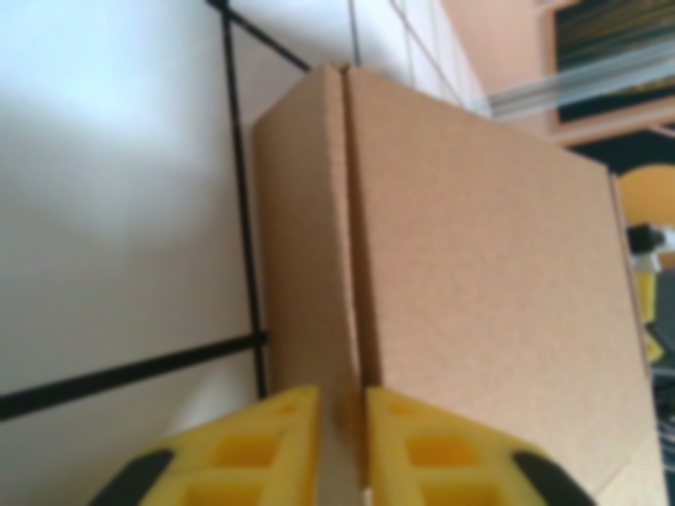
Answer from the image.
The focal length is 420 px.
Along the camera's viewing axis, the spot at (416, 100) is 130 mm out.
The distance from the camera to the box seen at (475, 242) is 137 mm.
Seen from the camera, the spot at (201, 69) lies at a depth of 115 mm.
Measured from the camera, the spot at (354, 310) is 103 mm away.
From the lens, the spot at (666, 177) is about 685 mm away.
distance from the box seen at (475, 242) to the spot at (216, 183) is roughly 83 mm
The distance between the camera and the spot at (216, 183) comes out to 114 mm.
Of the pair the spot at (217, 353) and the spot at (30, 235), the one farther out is the spot at (217, 353).
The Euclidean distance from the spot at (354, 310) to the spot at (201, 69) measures 78 mm.
